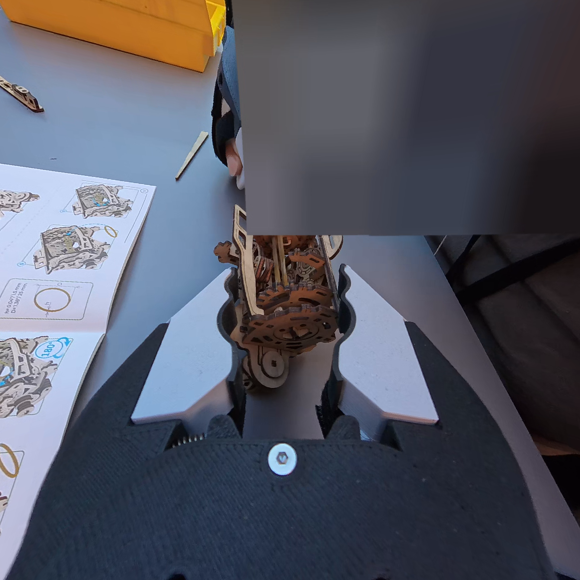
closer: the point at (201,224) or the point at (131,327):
The point at (131,327).
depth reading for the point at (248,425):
14.4 cm.
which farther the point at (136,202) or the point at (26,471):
The point at (136,202).
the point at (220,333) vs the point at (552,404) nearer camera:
The point at (220,333).
